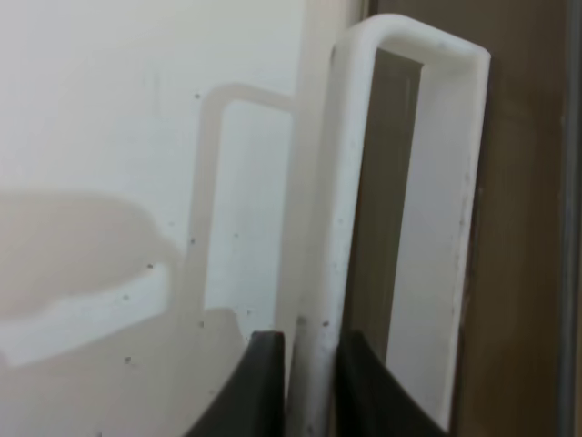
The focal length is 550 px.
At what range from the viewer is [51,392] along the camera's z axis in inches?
5.75

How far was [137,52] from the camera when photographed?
15.5 centimetres

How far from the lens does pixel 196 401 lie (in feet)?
0.539

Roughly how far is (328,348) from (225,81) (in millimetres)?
96

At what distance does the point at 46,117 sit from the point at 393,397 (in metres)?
0.110

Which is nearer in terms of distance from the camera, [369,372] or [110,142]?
[369,372]

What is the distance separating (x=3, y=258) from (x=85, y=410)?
0.046 metres

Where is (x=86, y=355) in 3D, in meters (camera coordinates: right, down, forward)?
(-0.055, 0.037, 0.150)

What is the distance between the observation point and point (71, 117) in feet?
0.482

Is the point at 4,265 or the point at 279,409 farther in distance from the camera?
the point at 4,265

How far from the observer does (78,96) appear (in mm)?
148

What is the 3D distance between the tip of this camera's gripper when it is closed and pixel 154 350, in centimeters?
5.7

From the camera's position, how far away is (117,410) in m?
0.154

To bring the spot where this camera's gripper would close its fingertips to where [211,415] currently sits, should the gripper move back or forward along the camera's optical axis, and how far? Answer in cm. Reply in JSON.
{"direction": "back", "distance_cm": 3.5}

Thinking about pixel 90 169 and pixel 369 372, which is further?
pixel 90 169

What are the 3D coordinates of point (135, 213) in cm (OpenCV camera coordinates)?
(-4.4, -0.2, 15.6)

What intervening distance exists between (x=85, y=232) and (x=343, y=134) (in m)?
0.080

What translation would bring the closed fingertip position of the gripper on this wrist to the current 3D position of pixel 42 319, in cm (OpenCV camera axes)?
(-6.7, -0.4, 2.5)

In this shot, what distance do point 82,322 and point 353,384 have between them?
8.7cm

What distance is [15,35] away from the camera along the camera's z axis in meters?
0.138

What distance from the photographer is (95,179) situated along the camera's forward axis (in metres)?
0.150

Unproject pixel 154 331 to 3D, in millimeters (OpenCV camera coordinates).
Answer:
(-40, 32, 159)

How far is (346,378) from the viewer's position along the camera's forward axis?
0.317 ft

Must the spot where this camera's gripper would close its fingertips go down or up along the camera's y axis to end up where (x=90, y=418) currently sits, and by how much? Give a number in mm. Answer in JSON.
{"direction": "down", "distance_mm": 24}
